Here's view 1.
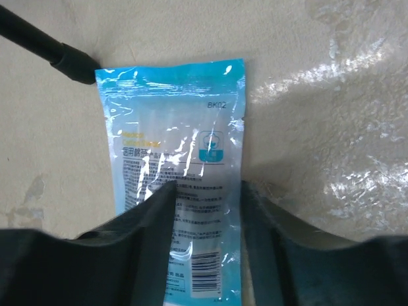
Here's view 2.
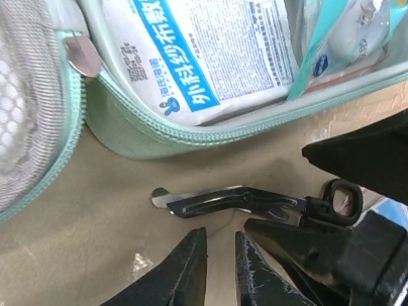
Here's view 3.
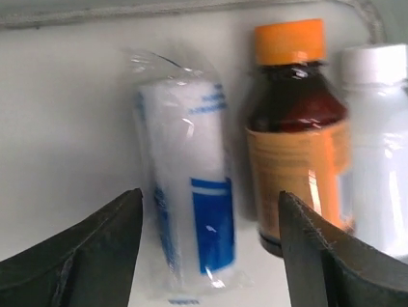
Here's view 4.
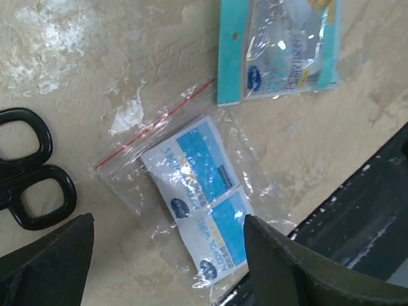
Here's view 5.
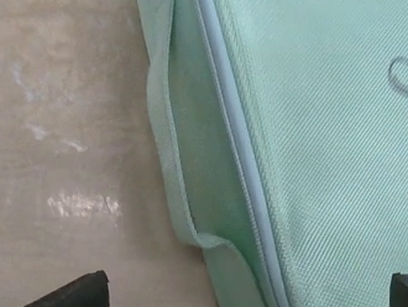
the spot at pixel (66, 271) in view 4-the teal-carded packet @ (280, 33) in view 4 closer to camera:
the spot at pixel (66, 271) in view 4
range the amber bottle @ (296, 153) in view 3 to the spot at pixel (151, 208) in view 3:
7.1 centimeters
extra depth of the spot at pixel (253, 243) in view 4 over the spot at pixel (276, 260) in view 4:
3.0 centimeters
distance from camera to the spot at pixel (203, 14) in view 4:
19.4 centimeters
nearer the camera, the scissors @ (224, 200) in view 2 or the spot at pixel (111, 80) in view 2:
the spot at pixel (111, 80) in view 2
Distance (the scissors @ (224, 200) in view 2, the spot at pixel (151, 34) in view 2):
9.8 centimeters
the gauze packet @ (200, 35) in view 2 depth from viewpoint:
20.7 centimeters
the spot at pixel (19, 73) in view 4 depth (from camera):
15.2 centimeters
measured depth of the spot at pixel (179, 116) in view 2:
19.2 centimeters
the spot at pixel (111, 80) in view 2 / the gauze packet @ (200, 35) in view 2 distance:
9.1 centimeters
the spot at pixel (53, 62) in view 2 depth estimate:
11.8 centimeters
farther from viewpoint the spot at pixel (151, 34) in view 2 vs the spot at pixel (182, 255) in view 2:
the spot at pixel (151, 34) in view 2
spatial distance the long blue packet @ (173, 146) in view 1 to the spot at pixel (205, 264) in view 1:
7.2 centimeters
